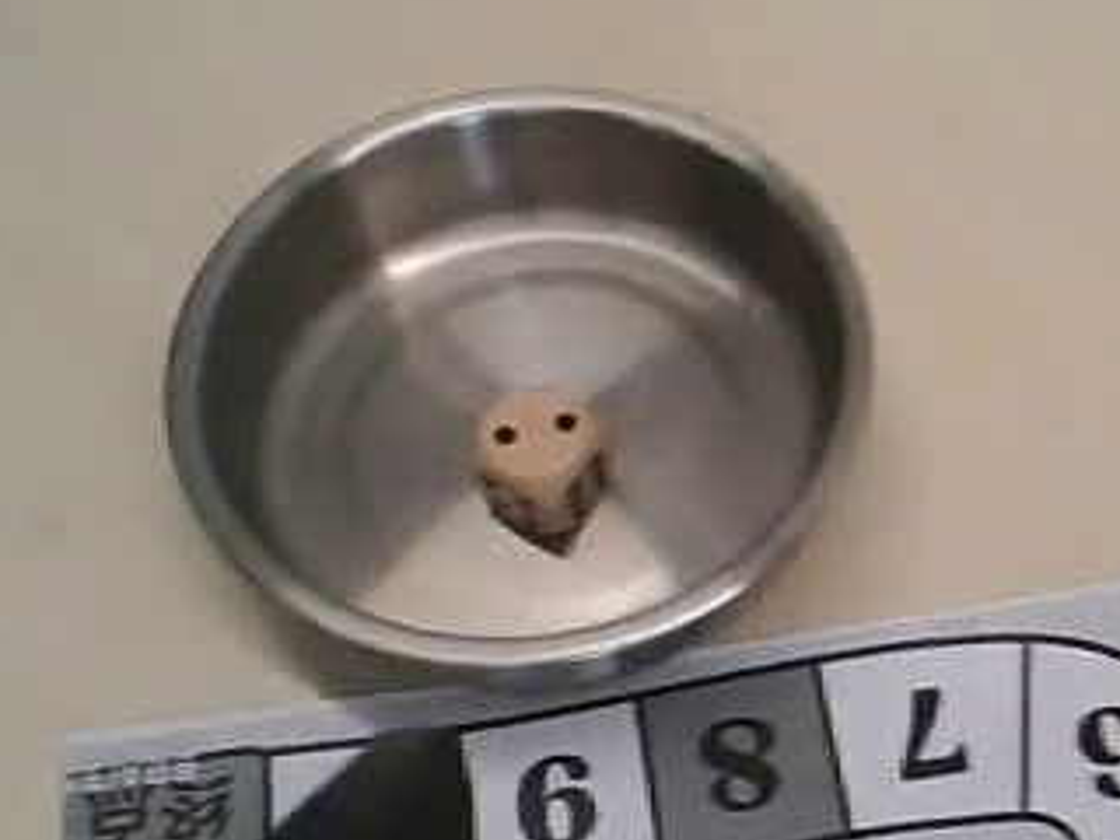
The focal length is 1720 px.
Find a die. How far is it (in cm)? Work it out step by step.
Position in the image: (544, 442)
Endpoints: (542, 390), (542, 547)
Size in pixels = 547 - 390 = 157 px
Physical size ≈ 4.2 cm
Depth = focal length * physical size / size in pixels = 1720 * 4.2 / 157 = 46.0 cm
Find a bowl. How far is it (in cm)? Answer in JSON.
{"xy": [600, 250], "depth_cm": 50.4}
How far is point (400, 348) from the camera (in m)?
0.486
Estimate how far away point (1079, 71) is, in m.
0.554
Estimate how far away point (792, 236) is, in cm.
46.2
